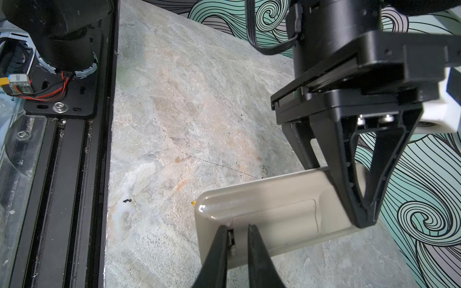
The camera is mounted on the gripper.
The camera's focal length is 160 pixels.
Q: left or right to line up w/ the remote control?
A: Right.
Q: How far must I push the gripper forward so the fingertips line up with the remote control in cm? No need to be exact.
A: 1 centimetre.
